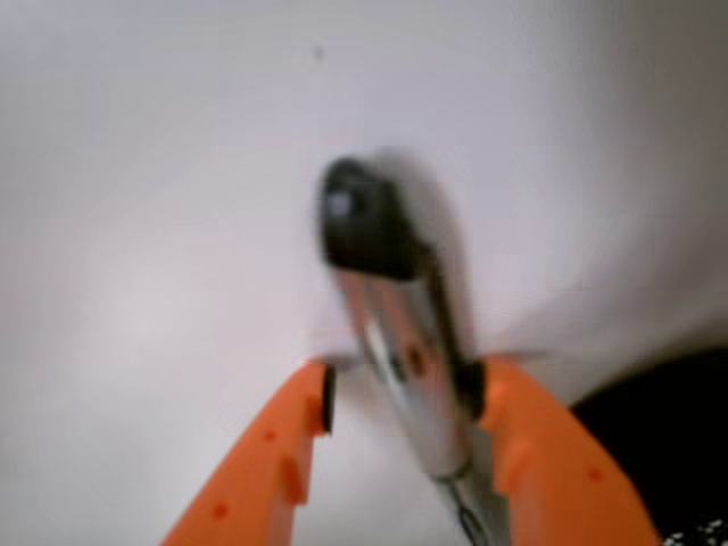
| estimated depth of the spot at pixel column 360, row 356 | 132 millimeters |
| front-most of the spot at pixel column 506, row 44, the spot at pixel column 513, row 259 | the spot at pixel column 506, row 44 |
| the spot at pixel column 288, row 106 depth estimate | 96 millimeters |
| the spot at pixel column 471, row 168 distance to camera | 105 millimeters |
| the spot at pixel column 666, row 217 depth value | 116 millimeters |
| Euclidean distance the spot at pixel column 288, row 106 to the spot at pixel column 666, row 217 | 113 millimeters |
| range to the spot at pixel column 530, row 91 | 98 millimeters |
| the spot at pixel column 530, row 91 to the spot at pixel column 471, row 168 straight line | 23 millimeters |
